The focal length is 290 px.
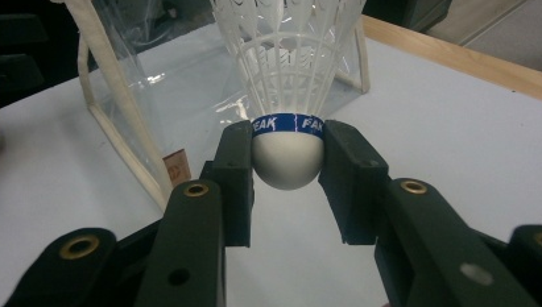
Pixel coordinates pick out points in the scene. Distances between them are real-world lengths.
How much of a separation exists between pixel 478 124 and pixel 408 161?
92 mm

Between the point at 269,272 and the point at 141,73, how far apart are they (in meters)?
0.291

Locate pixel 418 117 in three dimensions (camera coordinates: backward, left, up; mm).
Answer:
(-293, -150, 36)

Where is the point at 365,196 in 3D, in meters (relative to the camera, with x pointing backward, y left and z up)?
(-0.077, -0.025, -0.012)

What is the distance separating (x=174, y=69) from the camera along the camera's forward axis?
14.81 inches

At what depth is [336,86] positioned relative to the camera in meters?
0.332

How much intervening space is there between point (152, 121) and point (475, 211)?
316 mm

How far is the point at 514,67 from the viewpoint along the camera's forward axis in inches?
14.71

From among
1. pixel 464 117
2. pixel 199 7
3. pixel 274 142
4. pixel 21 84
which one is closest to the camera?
pixel 274 142

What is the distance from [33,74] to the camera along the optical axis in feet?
0.706

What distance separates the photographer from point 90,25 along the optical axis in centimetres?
13.3

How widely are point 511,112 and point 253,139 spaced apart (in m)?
0.313

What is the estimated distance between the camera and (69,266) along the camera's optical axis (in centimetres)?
5.0

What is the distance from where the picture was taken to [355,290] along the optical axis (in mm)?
189

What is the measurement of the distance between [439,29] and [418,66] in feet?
6.181

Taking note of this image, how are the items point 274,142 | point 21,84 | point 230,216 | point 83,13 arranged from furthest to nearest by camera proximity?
point 21,84, point 83,13, point 274,142, point 230,216

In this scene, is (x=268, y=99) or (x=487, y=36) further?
(x=487, y=36)

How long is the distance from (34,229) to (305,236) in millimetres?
218

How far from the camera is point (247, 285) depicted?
0.637 ft

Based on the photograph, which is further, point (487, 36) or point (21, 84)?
point (487, 36)

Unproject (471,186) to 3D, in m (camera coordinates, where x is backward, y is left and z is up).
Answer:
(-0.236, -0.165, -0.027)

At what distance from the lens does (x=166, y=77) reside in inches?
14.43

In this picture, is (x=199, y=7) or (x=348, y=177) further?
(x=199, y=7)
